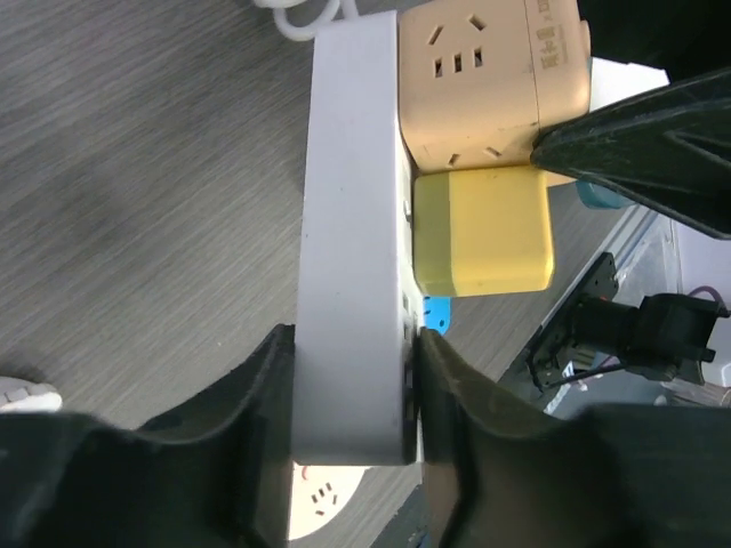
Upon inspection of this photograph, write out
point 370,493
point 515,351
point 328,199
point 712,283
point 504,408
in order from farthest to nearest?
point 712,283
point 515,351
point 370,493
point 328,199
point 504,408

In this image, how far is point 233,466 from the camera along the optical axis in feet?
0.201

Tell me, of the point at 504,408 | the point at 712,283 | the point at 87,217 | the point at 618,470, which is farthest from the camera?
the point at 712,283

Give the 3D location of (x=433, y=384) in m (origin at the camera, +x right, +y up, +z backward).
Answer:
(0.014, -0.023, -0.096)

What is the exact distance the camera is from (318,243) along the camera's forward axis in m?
0.133

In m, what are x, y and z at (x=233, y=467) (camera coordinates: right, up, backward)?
(-0.018, -0.026, -0.061)

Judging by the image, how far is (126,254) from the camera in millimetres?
237

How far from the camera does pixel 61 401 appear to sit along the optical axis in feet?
0.714

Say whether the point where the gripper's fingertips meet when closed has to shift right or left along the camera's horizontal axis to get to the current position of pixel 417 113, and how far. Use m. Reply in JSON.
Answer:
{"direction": "right", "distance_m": 0.019}

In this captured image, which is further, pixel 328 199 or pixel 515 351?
pixel 515 351

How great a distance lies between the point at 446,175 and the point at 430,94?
0.091 feet

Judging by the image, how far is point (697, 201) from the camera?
0.501 feet

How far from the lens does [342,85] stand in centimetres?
15.0

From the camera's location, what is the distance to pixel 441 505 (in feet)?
0.282

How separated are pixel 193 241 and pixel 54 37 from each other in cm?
11.4

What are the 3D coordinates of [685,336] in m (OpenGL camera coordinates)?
(0.310, -0.058, -0.431)

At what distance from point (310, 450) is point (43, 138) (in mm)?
198

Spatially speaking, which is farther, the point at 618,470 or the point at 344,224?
the point at 344,224

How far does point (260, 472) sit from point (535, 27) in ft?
0.461

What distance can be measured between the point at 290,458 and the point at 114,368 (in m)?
0.178

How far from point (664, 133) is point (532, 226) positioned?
4.5 cm

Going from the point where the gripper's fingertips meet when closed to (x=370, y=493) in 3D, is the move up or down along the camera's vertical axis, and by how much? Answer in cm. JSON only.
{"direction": "down", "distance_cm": 17.0}

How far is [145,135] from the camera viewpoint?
0.234 m

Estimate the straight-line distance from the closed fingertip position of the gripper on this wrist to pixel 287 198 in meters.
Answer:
0.164

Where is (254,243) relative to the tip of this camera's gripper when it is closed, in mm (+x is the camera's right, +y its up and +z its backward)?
(-67, 39, -132)

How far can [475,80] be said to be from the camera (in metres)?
0.137

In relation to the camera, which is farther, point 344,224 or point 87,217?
point 87,217
